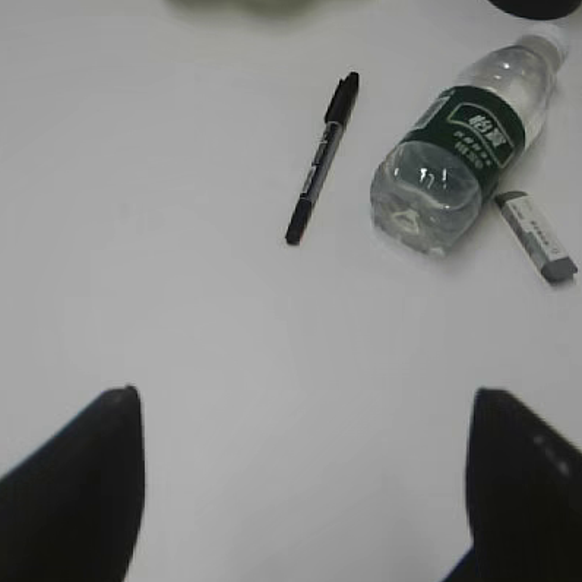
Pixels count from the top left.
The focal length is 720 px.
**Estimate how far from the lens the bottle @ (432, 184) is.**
376 mm, roughly.

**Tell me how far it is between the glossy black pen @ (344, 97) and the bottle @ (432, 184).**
Around 114 mm.

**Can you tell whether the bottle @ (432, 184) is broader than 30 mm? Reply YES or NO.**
YES.

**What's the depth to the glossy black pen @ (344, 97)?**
The camera is 462 mm from the glossy black pen @ (344, 97).

